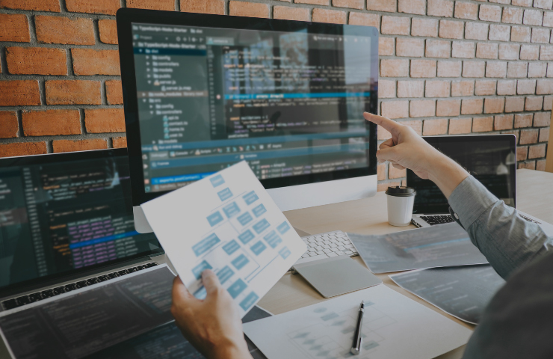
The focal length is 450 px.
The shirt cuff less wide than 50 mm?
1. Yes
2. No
2
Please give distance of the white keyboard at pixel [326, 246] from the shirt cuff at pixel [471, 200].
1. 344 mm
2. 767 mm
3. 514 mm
1
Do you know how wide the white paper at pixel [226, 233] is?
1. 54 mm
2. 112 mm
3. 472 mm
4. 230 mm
4
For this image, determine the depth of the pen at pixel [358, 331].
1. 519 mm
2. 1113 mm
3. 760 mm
3
